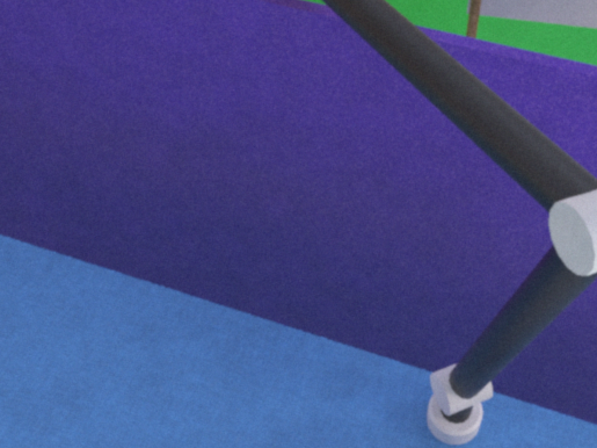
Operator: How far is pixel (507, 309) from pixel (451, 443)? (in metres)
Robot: That's roughly 0.362 m.
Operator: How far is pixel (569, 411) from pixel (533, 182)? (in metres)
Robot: That's roughly 1.054 m.
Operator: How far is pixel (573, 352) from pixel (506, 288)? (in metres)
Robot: That's roughly 0.187 m.
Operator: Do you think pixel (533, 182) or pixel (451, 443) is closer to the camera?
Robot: pixel (533, 182)
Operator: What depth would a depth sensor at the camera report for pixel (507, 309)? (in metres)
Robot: I'd say 0.662 m.
